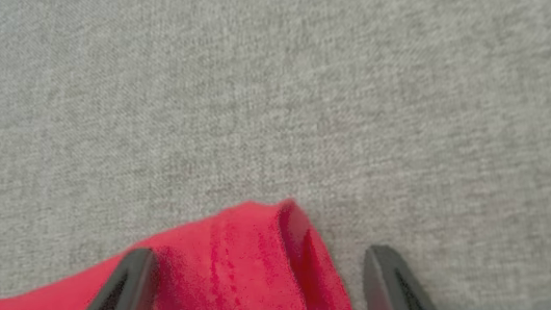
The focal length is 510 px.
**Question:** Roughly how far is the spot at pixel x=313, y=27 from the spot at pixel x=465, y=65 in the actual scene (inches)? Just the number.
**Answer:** 1.4

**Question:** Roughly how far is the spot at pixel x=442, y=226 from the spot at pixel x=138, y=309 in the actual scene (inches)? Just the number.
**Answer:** 2.2

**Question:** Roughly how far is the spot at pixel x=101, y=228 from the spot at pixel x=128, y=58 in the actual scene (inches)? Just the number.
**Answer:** 1.9

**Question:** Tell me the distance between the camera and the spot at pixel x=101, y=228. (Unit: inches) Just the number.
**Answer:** 4.9

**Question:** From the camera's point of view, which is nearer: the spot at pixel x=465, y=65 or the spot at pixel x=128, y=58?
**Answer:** spot at pixel x=465, y=65

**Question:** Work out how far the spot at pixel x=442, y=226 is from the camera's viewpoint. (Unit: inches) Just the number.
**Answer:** 3.6

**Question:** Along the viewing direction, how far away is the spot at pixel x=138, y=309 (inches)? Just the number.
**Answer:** 3.4

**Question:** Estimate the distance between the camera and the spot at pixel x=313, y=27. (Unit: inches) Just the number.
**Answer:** 4.7

